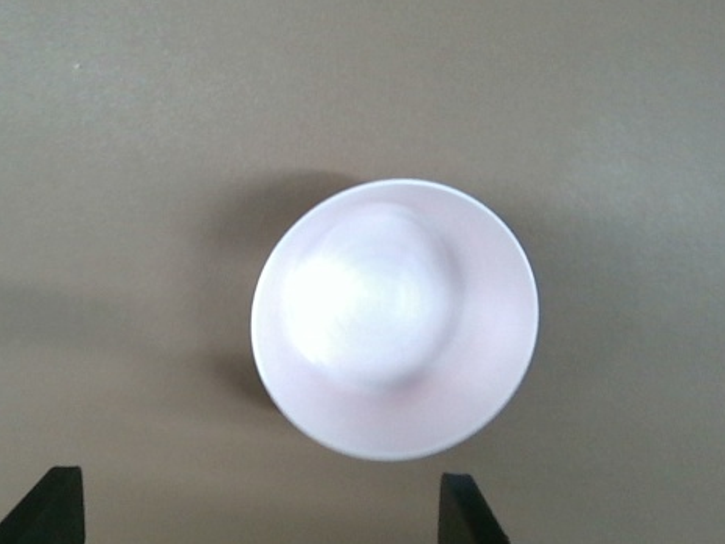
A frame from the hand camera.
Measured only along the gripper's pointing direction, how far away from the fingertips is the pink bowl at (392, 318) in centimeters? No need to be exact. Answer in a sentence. In the pointing direction, the distance still to close between the jaws and the pink bowl at (392, 318) is 14 centimeters.
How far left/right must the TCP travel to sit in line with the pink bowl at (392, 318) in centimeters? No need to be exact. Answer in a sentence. In the left-right direction, the pink bowl at (392, 318) is displaced from the claw by 6 centimeters right.
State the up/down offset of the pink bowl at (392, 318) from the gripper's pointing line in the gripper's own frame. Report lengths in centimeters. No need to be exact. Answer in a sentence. In the tool frame, the up-or-down offset from the tool line to the pink bowl at (392, 318) is 3 centimeters up.
